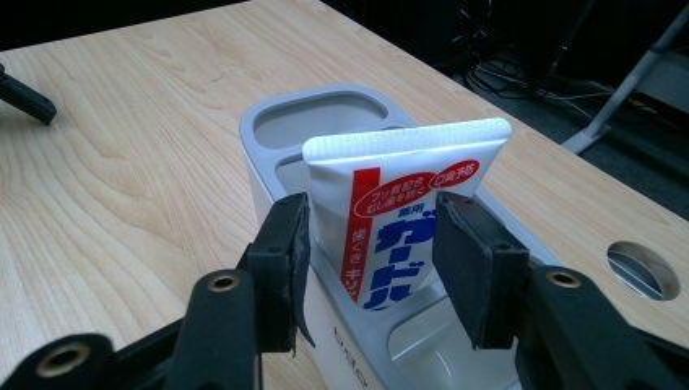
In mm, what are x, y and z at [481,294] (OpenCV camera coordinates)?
(28, 21, 72)

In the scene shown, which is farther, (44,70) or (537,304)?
(44,70)

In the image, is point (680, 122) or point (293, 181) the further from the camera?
point (680, 122)

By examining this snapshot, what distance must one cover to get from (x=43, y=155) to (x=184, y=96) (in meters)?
0.124

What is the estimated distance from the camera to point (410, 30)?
1.449 m

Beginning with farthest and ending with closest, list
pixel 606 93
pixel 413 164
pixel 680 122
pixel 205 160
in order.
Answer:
pixel 606 93 > pixel 680 122 > pixel 205 160 > pixel 413 164

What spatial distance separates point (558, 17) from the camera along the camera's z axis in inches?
63.47

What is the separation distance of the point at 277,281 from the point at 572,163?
361mm

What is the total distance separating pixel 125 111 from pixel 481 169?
33.9cm

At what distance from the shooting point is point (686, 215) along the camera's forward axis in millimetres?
1266

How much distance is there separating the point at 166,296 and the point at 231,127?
16.4 centimetres

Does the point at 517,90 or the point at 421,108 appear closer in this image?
the point at 421,108

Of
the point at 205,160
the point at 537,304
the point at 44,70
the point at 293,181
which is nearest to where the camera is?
the point at 537,304

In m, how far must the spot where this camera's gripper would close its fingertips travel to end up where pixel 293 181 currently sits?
0.050

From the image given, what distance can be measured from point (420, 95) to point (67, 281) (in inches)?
13.64

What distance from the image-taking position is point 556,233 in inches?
11.03

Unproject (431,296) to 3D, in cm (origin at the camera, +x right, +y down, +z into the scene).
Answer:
(2.5, 3.0, 10.3)

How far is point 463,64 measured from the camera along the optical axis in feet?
5.791

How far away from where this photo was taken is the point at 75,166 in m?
0.275

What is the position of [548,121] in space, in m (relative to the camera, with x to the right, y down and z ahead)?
(0.923, -0.332, 1.585)

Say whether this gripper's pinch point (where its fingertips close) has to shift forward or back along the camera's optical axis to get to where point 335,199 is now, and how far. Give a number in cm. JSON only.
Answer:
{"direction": "back", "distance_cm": 3.1}

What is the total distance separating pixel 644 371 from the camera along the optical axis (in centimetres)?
4.7

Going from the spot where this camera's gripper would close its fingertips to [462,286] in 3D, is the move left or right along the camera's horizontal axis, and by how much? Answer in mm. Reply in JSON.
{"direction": "right", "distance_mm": 18}

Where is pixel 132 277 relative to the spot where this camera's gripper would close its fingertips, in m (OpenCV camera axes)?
(-0.142, 0.046, 0.109)

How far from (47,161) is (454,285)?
32.6 centimetres

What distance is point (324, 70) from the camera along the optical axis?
15.75 inches

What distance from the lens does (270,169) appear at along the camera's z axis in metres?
0.138
